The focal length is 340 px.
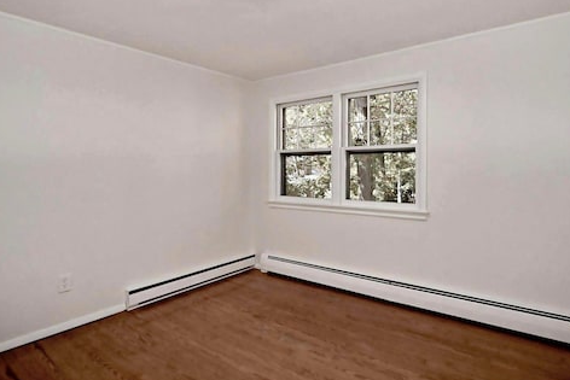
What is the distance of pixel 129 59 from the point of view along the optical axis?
3249 mm

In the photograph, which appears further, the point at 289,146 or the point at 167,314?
the point at 289,146

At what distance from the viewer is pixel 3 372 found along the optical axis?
2284mm

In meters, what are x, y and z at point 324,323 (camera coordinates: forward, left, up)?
(2.92, -0.34, -1.16)

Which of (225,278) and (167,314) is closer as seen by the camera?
(167,314)

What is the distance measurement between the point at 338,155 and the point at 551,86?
1.93 metres

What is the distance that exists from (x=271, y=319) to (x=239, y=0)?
2.54 metres

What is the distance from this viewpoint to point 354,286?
3.50m

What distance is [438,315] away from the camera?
3014mm

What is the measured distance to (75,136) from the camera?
2906 mm

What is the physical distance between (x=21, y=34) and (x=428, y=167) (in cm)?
346

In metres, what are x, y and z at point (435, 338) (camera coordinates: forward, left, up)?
(2.63, -1.19, -1.17)

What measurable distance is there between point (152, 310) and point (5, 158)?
1717 millimetres

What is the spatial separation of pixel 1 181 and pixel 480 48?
12.7 ft

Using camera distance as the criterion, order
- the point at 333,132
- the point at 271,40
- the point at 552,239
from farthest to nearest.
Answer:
the point at 333,132 → the point at 271,40 → the point at 552,239

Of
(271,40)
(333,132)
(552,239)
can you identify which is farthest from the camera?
(333,132)

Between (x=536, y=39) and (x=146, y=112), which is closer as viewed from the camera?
(x=536, y=39)

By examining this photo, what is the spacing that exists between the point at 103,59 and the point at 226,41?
1092 millimetres

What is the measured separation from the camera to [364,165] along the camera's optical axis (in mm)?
3670

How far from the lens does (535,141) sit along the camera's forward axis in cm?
258

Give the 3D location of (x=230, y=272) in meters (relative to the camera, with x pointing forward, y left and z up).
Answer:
(4.19, 0.67, -1.01)

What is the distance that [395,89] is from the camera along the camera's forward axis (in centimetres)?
338

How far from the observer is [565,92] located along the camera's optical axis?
2.45 m
